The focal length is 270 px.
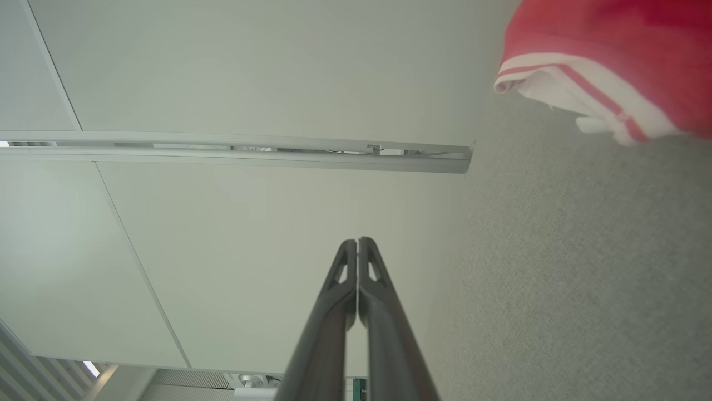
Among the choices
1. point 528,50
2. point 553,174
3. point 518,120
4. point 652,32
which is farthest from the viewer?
point 518,120

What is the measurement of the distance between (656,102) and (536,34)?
0.294 feet

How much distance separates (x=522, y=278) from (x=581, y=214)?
8.4cm

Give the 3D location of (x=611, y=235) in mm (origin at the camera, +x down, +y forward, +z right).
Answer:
(20, 147, 143)

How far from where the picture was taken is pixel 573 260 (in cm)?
17.3

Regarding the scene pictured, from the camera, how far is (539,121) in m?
0.221

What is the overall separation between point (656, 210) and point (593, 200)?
0.038 metres

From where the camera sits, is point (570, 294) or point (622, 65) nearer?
point (622, 65)

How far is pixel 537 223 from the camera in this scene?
0.707 ft

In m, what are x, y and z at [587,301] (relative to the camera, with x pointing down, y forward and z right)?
(0.061, 0.160, 0.141)

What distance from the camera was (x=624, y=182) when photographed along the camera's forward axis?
140 mm

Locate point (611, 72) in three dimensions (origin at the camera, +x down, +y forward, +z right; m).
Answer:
(-0.050, 0.102, 0.101)

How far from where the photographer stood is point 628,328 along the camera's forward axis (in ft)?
0.437

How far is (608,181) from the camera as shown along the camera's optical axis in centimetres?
15.1

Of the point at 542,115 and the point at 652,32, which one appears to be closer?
the point at 652,32

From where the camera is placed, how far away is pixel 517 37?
0.548 ft

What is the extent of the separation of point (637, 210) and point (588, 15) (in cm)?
9.7

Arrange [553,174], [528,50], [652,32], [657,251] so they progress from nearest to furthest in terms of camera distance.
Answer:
[652,32]
[657,251]
[528,50]
[553,174]

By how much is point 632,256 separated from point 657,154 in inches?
2.04

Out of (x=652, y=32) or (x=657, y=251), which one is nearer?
(x=652, y=32)

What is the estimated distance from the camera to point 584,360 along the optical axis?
16.0 centimetres

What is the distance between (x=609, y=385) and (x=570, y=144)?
0.481 ft

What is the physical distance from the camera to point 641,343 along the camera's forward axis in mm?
125
